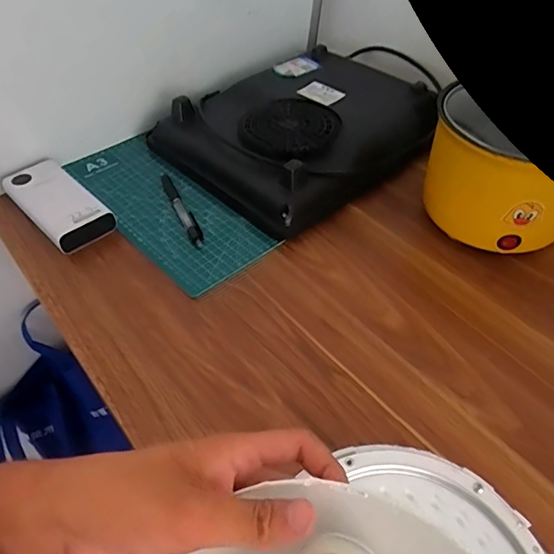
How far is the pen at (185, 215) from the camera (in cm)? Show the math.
Opposite edges: (163, 174), (201, 248)
Real span across the line of sight: about 9.7 cm
Apparent span = sqrt((201 - 163)^2 + (248 - 174)^2) = 83 px
Focal length: about 480 px
Depth = focal length * real span / apparent span = 480 * 9.7 / 83 = 56.1 cm
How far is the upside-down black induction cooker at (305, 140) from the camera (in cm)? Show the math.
Opposite edges: (147, 143), (437, 94)
Real span across the line of sight: about 38.7 cm
Apparent span = sqrt((437 - 147)^2 + (143 - 94)^2) = 294 px
Depth = focal length * real span / apparent span = 480 * 38.7 / 294 = 63.2 cm
